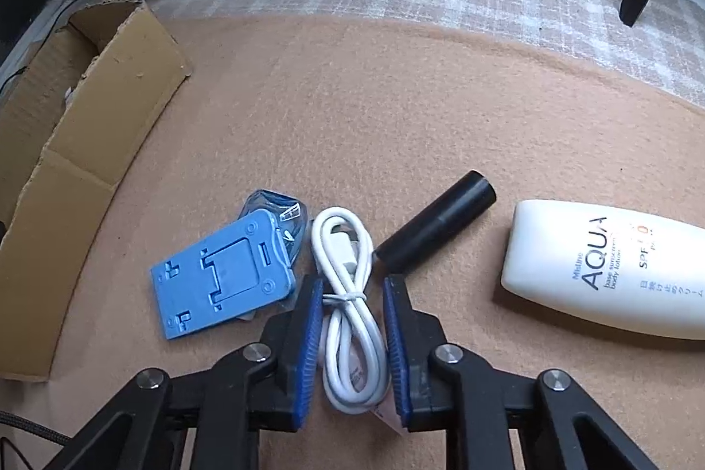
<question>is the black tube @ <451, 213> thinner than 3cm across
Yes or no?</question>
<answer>Yes</answer>
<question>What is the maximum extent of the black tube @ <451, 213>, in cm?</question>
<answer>5.1</answer>
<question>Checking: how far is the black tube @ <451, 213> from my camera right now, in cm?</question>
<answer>13.0</answer>
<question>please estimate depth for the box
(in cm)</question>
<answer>13.7</answer>
